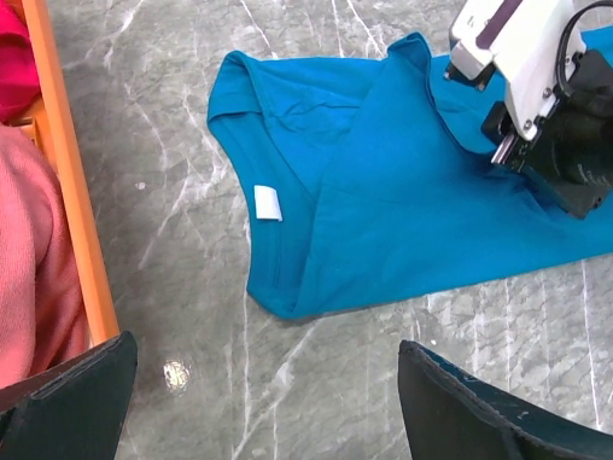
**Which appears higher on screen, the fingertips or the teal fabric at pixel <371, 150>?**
In the picture, the teal fabric at pixel <371, 150> appears higher than the fingertips.

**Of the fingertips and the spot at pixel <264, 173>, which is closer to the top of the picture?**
The spot at pixel <264, 173> is closer to the top edge than the fingertips.

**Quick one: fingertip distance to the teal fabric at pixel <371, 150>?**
The fingertips are 290 millimetres from the teal fabric at pixel <371, 150>.

